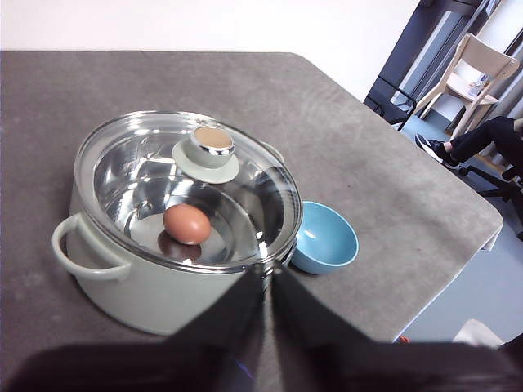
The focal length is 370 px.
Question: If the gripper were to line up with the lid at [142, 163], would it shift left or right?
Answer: The lateral correction needed for the lid at [142, 163] is to the left.

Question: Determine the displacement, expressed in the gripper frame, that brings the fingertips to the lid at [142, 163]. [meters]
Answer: The fingertips will meet the lid at [142, 163] after a gripper-frame move of 0.151m to the left, 0.048m down and 0.321m forward.

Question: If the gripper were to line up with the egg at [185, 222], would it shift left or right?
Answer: The lateral correction needed for the egg at [185, 222] is to the left.

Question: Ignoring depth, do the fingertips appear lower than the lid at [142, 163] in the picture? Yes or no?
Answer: Yes.

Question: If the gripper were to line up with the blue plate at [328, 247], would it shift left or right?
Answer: The lateral correction needed for the blue plate at [328, 247] is to the right.

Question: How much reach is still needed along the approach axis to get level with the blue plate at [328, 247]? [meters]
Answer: Ignoring sideways offset, the blue plate at [328, 247] is ahead of the fingertips along the gripper's axis by 0.381m.

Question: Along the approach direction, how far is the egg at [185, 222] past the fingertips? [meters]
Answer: The axial distance from the jaws to the egg at [185, 222] is 0.262m.

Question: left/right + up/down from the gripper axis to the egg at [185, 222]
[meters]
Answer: The alignment correction needed for the egg at [185, 222] in the gripper's frame is 0.091m to the left and 0.100m down.

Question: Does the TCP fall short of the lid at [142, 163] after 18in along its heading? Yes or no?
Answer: No.

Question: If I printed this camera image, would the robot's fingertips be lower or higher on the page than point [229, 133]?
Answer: In the camera image, the robot's fingertips appear lower than point [229, 133].

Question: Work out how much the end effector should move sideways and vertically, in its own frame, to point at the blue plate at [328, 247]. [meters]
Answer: The in-plane displacement from the gripper axis to the blue plate at [328, 247] amounts to 0.091m to the right and 0.195m down.

